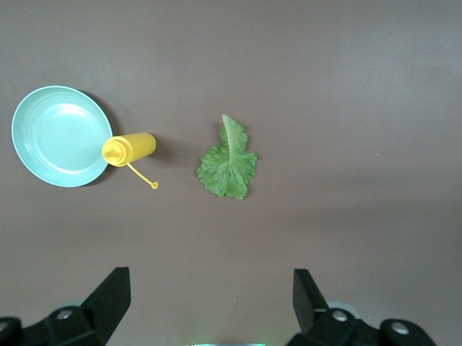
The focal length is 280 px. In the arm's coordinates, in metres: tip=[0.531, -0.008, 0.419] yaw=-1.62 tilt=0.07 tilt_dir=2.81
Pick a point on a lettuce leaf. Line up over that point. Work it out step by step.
Lettuce leaf: at (227, 169)
Going straight down, the gripper lands at: (229, 167)
Gap right in the image ≈ -0.005 m
Gap up in the image ≈ -0.005 m
Image right, in the arm's axes = (cos(yaw), sin(yaw)) = (cos(-1.62), sin(-1.62)) = (-0.049, -0.999)
Image up, in the arm's axes = (-sin(yaw), cos(yaw)) = (0.999, -0.049)
Move = gap right × image right + gap up × image up = -0.005 × (-0.049, -0.999) + (-0.005) × (0.999, -0.049) = (-0.005, 0.005) m
Goal = tip + move = (0.531, -0.008) + (-0.005, 0.005) = (0.526, -0.003) m
Distance to move = √((-0.005)² + 0.005²) = 0.007 m
Lined up already (within 0.02 m)? 0.007 < 0.02, so yes
